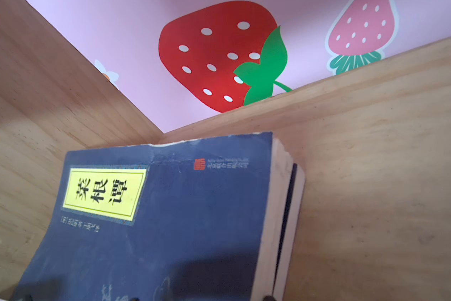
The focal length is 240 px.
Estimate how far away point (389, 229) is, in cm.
9.7
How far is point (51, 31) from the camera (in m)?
0.223
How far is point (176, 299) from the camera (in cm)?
9.9
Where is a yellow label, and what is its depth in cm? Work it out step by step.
Pixel: (104, 191)
Opposite edges: (99, 215), (108, 168)
Apparent span = √((108 − 99)² + (215 − 168)²) = 48 px
Real span ≈ 3.1 cm
Depth = focal length × real span / apparent span = 240 × 3.1 / 48 = 15.5 cm
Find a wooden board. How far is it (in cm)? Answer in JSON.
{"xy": [414, 300], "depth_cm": 8.2}
